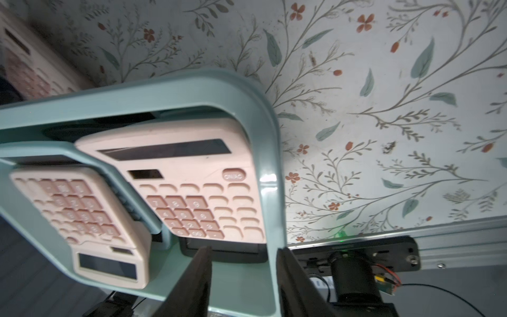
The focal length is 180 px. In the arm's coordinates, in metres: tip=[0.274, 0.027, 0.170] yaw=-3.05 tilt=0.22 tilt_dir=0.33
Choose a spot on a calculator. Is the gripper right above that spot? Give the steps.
Calculator: pixel (69, 193)
Spot straight below the gripper: (260, 193)
Gap right in the picture ≈ -0.176 m
Gap up in the picture ≈ -0.020 m
Picture right, in the arm's axes = (cos(yaw), sin(yaw)) = (cos(-3.05), sin(-3.05)) = (-0.996, -0.091)
Picture up, in the arm's axes = (-sin(yaw), cos(yaw)) = (0.091, -0.996)
Move = gap right × picture right + gap up × picture up = -0.176 × (-0.996, -0.091) + (-0.020) × (0.091, -0.996) = (0.173, 0.036) m
Target = tip + move = (0.274, 0.027) + (0.173, 0.036) = (0.447, 0.063) m
Length of the move = √(0.173² + 0.036²) = 0.177 m
Lined up (within 0.02 m)? 0.177 ≥ 0.02, so no
